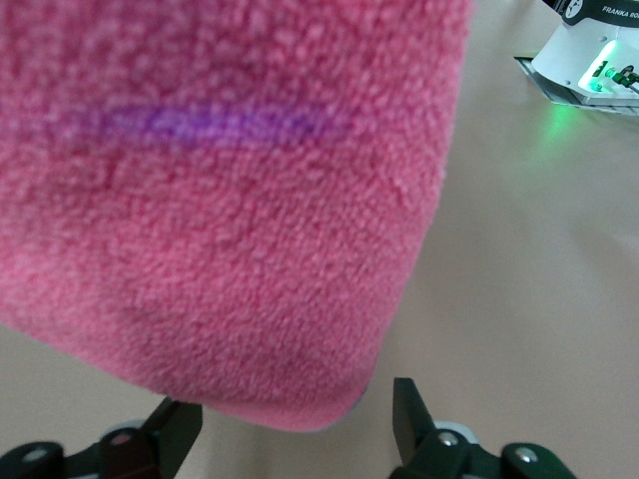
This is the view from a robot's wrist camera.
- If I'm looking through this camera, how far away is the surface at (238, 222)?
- 8.5 cm
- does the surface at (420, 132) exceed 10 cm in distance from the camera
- No
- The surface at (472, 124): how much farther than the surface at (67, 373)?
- 28.5 cm
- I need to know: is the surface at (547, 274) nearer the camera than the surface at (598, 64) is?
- Yes
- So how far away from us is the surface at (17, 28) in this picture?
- 6.0 cm
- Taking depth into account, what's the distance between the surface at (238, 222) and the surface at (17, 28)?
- 4.8 cm
